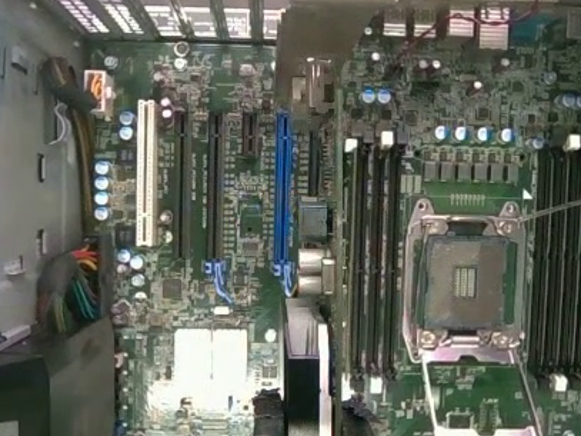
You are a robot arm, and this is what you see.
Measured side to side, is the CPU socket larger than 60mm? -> yep
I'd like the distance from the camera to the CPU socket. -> roughly 354mm
